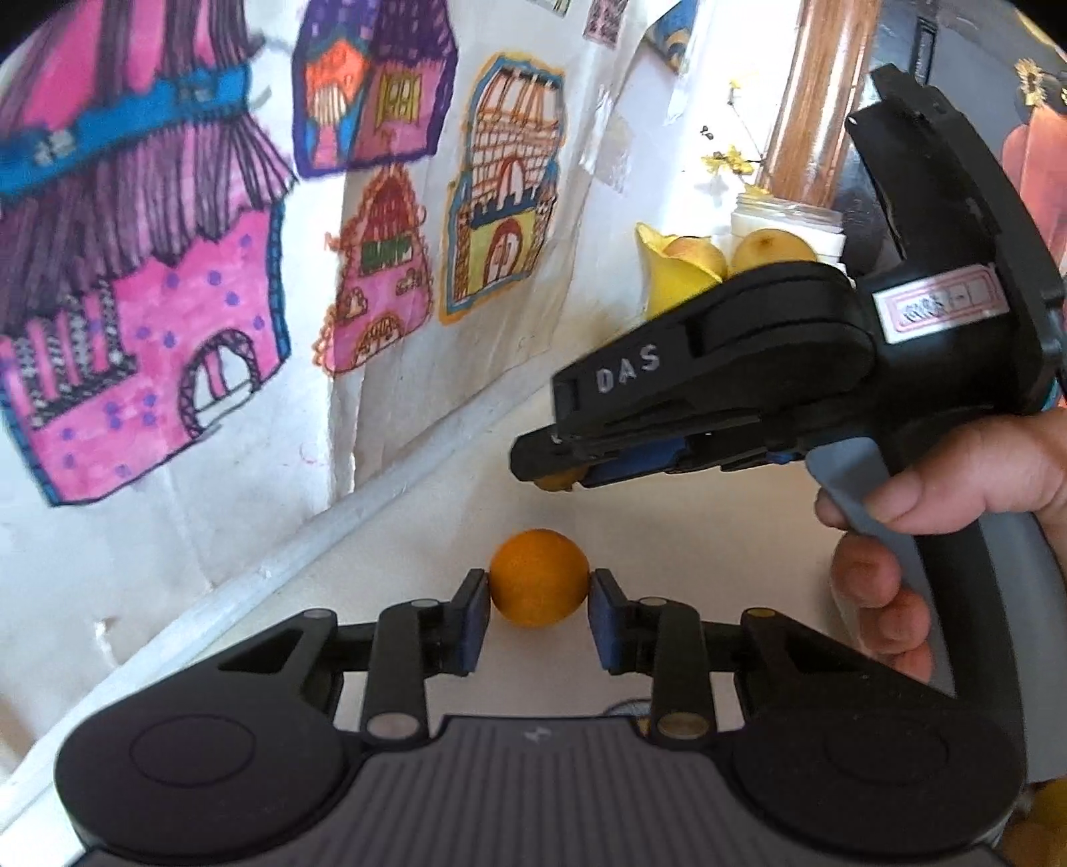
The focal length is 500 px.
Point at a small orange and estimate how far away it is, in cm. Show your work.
Pixel: (539, 573)
Edge pixels: (539, 529), (539, 627)
Apparent span = 627 - 529 = 98 px
Real span ~ 3.0 cm
Distance = focal length * real span / apparent span = 500 * 3.0 / 98 = 15.3 cm
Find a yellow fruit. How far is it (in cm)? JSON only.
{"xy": [761, 248], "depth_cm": 23.0}
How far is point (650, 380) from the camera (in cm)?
11.0
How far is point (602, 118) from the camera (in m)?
0.208
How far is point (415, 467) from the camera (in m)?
0.208
